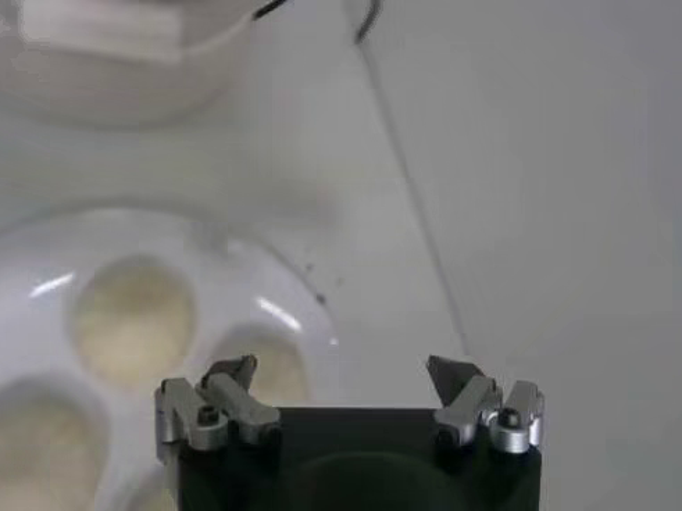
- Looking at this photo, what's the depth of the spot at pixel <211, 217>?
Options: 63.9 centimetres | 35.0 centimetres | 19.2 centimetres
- 35.0 centimetres
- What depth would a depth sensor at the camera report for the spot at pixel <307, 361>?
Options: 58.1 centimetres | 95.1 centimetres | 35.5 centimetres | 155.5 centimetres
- 35.5 centimetres
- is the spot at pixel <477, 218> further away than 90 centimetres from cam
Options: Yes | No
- No
